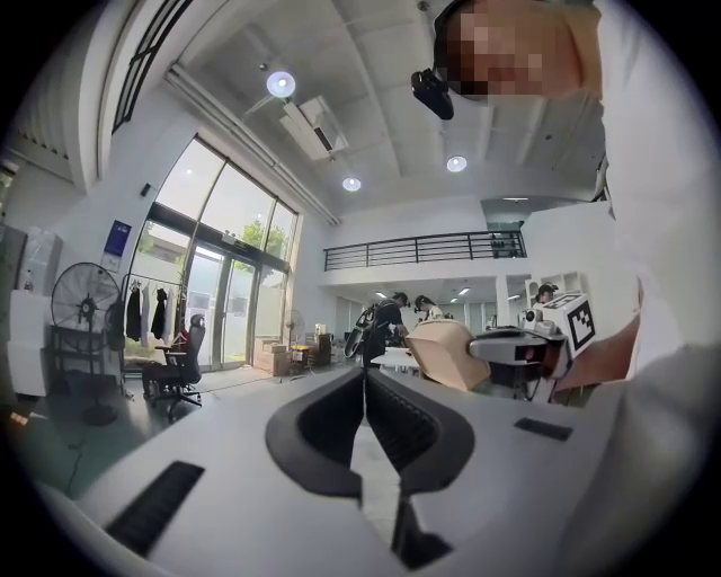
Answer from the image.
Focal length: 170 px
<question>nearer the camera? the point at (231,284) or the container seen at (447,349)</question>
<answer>the container seen at (447,349)</answer>
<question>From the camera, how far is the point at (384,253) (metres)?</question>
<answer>around 4.809 metres</answer>
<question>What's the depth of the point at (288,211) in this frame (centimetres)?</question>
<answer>around 451.7 centimetres</answer>
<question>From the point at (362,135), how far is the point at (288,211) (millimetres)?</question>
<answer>around 2897 millimetres</answer>
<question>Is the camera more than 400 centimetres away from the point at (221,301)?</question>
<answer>no</answer>
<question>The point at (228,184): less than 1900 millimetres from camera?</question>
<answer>no</answer>
